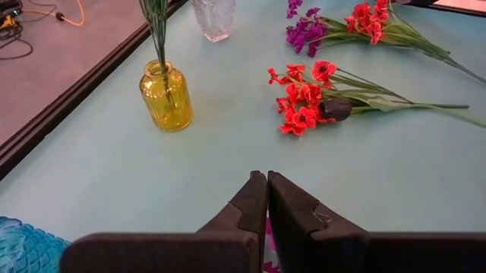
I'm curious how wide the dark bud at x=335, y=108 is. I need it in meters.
The width of the dark bud at x=335, y=108 is 0.045 m.
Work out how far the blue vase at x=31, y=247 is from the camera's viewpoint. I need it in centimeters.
Relative to the camera, the blue vase at x=31, y=247 sits at a depth of 17.9 cm.
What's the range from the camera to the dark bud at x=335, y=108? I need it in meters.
From the viewpoint of this photo, the dark bud at x=335, y=108 is 0.356 m away.
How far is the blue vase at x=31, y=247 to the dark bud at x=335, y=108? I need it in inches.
Measured point to point, the blue vase at x=31, y=247 and the dark bud at x=335, y=108 are 14.2 in apart.
